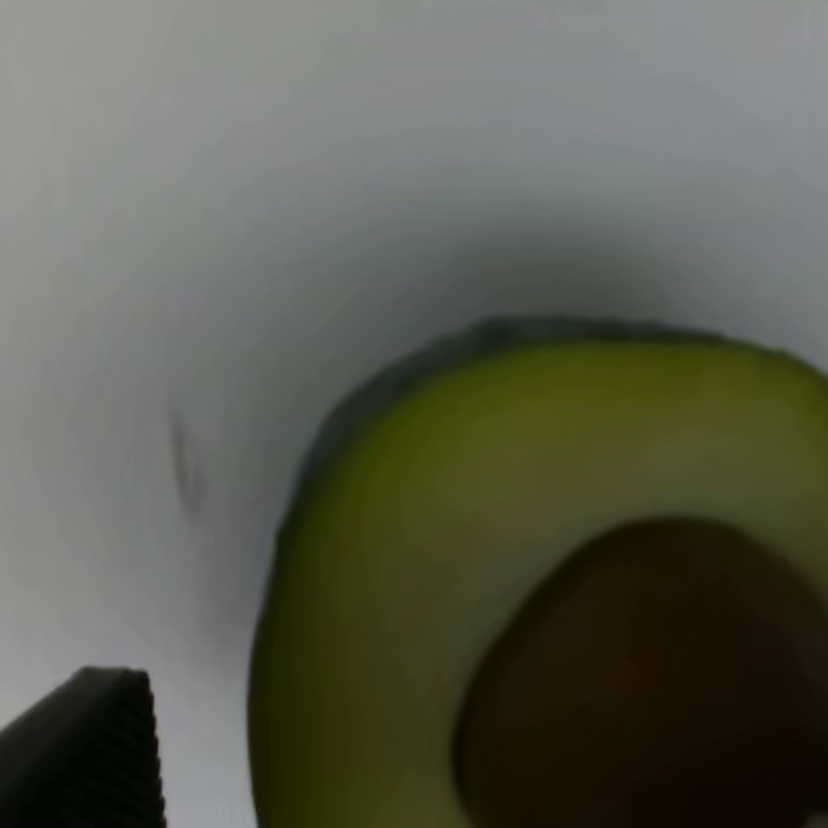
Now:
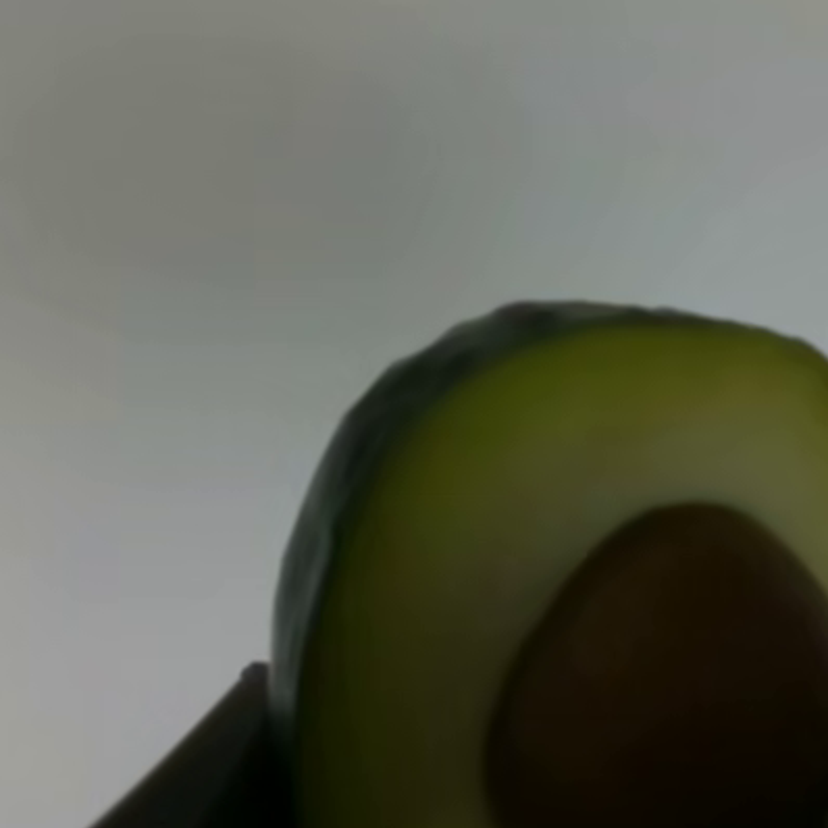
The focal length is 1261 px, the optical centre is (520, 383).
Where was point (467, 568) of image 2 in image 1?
moved
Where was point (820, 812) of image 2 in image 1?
on the gripper
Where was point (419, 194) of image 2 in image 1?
out of view
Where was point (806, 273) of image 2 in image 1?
out of view
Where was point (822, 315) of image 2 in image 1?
out of view
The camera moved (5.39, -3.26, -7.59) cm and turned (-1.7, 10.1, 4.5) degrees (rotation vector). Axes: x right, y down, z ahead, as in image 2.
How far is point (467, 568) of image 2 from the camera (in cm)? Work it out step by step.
Same point in image 1: it moved, so can't triangulate
Depth by eye ≈ 9.1 cm
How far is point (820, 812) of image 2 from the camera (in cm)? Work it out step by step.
Same point in image 1: it moves with the camera, so can't triangulate
Depth by eye ≈ 9.3 cm
